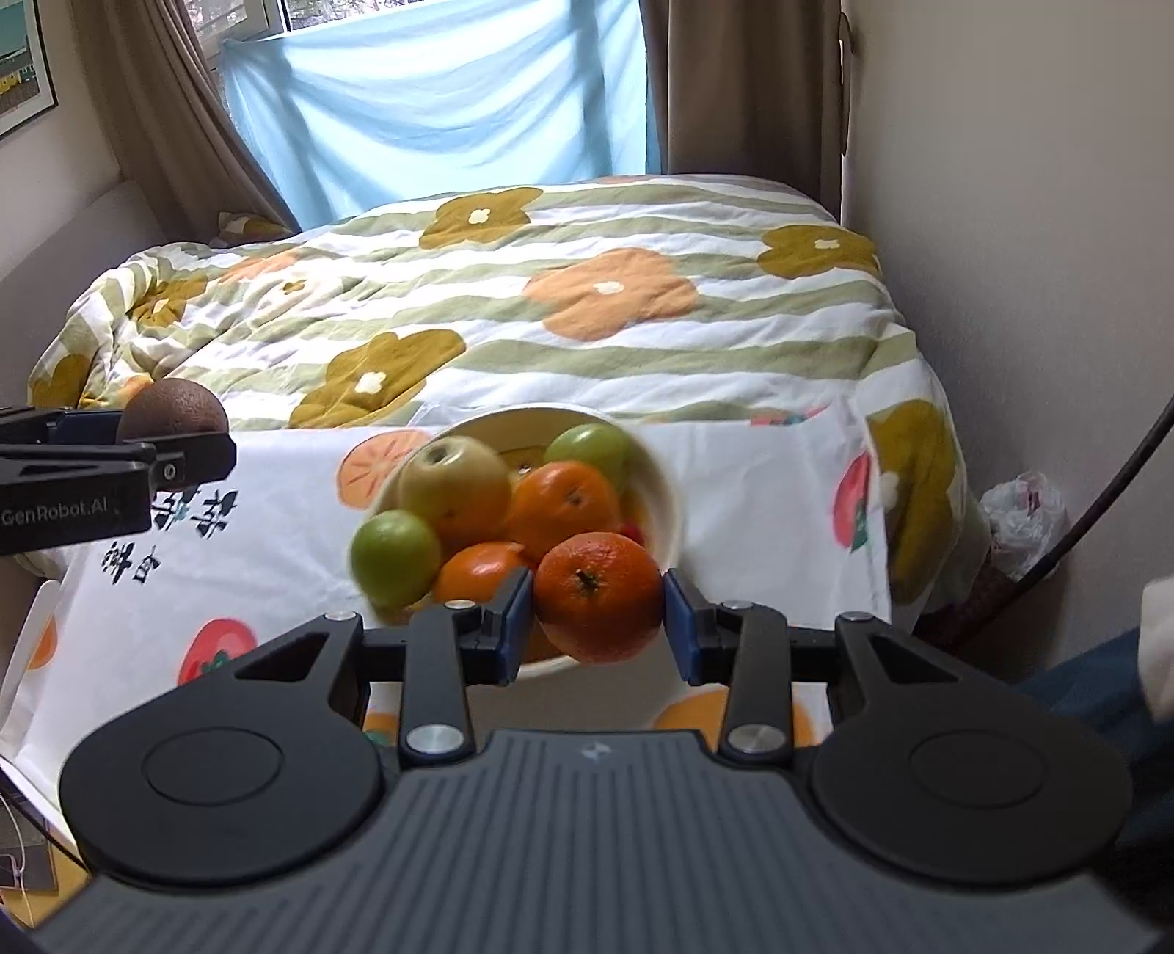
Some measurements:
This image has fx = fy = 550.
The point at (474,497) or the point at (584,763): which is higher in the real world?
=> point at (584,763)
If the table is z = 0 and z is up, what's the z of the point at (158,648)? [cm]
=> 0.0
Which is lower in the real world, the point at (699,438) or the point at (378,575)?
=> point at (699,438)
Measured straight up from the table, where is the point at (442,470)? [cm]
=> 6.4
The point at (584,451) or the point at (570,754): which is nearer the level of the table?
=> point at (584,451)
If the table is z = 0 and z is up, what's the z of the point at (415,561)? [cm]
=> 6.1
